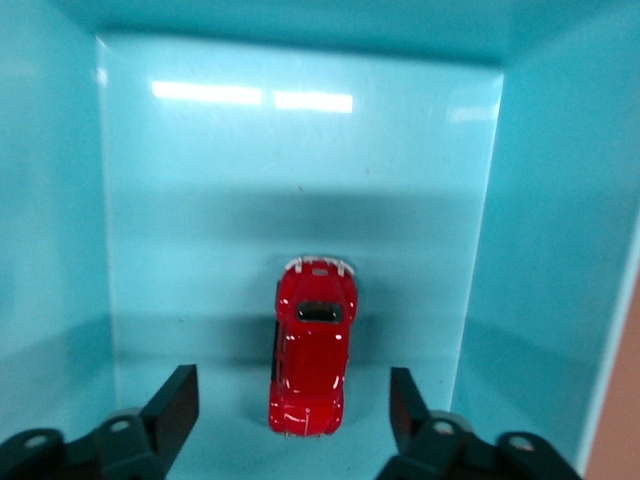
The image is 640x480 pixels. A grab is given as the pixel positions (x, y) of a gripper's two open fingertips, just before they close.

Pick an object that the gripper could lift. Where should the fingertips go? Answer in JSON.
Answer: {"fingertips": [[255, 338], [360, 344]]}

